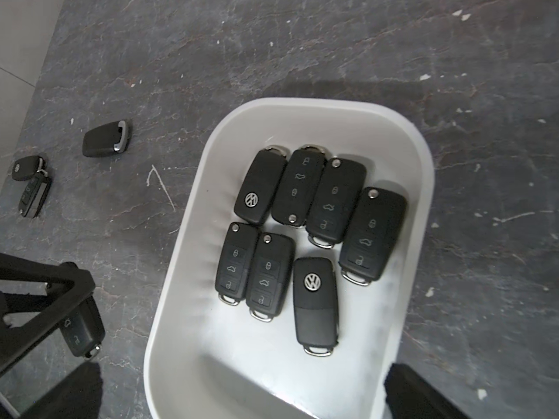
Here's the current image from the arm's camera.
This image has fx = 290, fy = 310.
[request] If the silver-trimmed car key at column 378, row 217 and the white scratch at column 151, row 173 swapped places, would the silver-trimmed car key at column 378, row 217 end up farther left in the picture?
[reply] yes
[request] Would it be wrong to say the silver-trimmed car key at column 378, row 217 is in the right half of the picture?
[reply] no
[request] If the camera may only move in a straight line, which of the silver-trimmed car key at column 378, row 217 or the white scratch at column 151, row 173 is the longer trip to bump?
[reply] the white scratch
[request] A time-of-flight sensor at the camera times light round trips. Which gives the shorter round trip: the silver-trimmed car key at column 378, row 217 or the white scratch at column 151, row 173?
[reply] the silver-trimmed car key
